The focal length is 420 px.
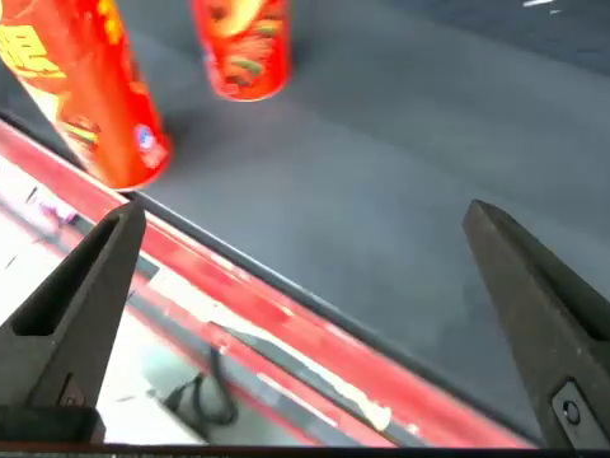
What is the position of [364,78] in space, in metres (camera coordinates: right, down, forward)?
(0.048, -0.125, 0.356)

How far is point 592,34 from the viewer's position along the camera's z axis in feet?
1.14

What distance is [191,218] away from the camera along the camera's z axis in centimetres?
28.4

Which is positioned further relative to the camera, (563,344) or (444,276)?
(444,276)

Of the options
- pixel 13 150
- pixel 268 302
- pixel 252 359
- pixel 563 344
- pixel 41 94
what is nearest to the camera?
pixel 563 344

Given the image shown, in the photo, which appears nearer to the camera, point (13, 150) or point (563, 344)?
point (563, 344)

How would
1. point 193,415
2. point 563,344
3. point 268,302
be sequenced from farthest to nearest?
1. point 193,415
2. point 268,302
3. point 563,344

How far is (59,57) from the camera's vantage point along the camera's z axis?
19.1cm

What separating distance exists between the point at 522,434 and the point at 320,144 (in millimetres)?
218

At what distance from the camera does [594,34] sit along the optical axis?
34.7 cm

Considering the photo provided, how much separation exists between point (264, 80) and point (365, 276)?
17.3 cm

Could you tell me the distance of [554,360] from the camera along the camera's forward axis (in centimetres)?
8.8

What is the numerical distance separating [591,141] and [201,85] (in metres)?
0.30

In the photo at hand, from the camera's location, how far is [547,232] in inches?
11.29

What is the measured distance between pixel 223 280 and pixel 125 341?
976 mm

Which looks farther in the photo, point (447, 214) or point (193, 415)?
point (193, 415)

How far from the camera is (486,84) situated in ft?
1.16

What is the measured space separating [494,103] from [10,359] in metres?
0.36

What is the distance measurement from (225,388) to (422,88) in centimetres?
90.5

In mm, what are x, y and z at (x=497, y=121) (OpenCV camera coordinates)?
(146, -82, 334)

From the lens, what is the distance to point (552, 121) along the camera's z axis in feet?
1.10

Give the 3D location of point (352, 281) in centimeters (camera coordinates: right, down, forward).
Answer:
(2.9, 3.3, 26.4)

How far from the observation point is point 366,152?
0.32 metres
